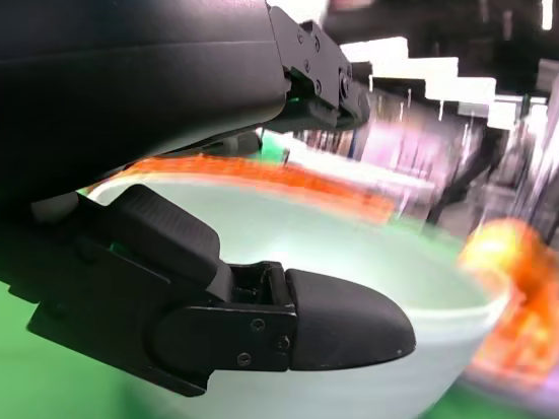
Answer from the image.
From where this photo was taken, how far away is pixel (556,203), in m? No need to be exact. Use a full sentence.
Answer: The range from the camera to pixel (556,203) is 2.61 m.
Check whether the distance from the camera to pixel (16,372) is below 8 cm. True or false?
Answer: False.
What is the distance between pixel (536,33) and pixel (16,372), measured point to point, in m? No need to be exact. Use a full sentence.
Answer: A straight line from pixel (536,33) to pixel (16,372) would be 6.12 m long.
